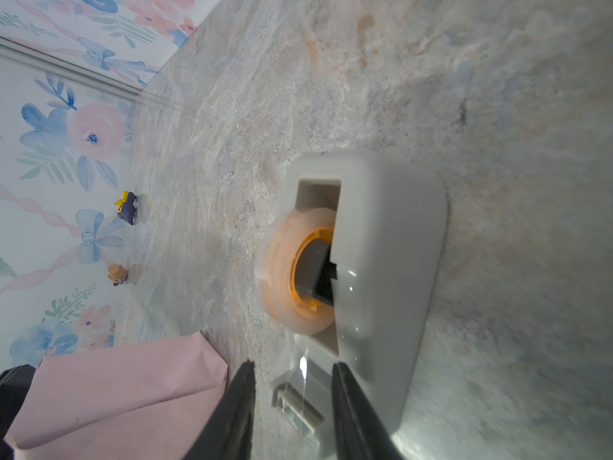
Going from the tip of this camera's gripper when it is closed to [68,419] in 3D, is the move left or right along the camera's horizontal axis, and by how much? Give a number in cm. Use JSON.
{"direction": "left", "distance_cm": 15.7}

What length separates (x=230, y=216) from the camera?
25.8cm

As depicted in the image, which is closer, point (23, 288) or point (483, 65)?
point (483, 65)

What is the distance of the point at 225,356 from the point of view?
0.246 m

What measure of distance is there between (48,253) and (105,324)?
0.241m

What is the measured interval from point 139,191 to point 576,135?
67.4 centimetres

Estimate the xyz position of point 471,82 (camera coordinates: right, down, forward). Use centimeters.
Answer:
(7.0, -5.9, 11.4)

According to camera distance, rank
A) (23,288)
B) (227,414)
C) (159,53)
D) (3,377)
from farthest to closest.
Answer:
1. (23,288)
2. (159,53)
3. (3,377)
4. (227,414)

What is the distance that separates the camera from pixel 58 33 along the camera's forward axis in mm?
485

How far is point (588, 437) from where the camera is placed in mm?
85

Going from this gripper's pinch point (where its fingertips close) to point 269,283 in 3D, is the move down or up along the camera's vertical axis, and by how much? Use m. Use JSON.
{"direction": "up", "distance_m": 0.032}

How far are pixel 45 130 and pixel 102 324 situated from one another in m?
0.511

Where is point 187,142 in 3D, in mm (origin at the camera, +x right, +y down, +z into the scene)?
(-172, -116, 362)

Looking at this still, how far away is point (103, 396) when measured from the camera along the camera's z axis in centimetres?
18.7

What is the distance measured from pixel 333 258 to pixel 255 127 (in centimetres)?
18.1

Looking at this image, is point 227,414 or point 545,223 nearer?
point 227,414

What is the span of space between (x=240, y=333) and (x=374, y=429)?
0.188m

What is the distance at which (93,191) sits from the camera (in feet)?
2.274

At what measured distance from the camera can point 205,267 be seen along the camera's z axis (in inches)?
11.50

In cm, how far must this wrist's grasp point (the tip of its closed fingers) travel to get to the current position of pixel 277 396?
3.6

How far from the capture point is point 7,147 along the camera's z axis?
1.878 ft

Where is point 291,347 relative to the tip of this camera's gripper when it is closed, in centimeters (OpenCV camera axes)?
(-0.8, 2.6, 8.6)

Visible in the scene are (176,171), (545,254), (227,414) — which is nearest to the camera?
(227,414)

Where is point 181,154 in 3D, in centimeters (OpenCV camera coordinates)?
(-18.7, -10.5, 37.7)

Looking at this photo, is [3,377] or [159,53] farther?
[159,53]

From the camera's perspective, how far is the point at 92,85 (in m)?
0.641

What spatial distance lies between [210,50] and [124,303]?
0.592 meters
